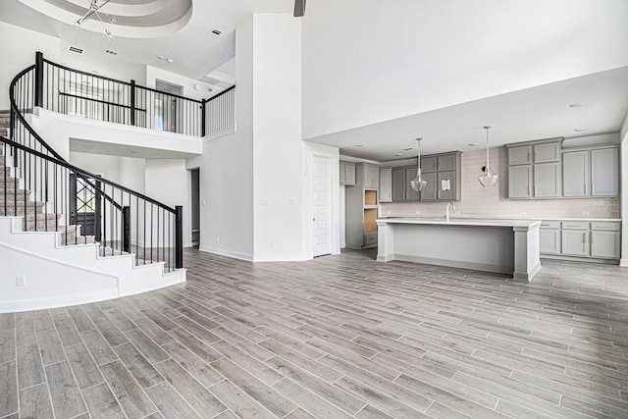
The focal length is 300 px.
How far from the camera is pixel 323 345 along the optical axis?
8.29 feet

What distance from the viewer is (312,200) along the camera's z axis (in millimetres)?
6727

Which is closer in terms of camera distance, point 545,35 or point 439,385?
point 439,385

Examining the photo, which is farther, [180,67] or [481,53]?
[180,67]

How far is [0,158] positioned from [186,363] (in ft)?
14.5

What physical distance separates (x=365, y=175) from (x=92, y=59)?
8.23 meters

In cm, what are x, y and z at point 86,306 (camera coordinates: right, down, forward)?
(-266, 114, 353)

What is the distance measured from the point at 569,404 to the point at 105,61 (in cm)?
1127

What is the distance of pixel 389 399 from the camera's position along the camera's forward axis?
5.98ft

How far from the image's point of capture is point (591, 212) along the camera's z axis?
6531mm

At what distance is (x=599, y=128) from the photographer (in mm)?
5793

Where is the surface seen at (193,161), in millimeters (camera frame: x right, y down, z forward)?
(-3334, -1333, 8375)

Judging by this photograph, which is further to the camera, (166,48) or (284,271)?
(166,48)

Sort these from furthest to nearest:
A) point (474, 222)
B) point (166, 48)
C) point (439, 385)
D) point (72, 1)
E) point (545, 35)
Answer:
point (166, 48), point (72, 1), point (474, 222), point (545, 35), point (439, 385)

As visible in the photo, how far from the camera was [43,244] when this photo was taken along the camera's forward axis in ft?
11.4

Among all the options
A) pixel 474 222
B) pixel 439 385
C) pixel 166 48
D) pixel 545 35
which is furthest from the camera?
pixel 166 48

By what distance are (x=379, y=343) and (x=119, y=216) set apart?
1042cm

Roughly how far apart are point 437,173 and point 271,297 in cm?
646

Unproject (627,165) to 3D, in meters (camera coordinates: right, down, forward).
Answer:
(5.92, -0.83, 5.70)

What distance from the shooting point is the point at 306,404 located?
1.78m

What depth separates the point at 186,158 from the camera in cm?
872

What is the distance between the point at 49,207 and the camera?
4.82 m

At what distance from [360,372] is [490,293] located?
9.04 ft
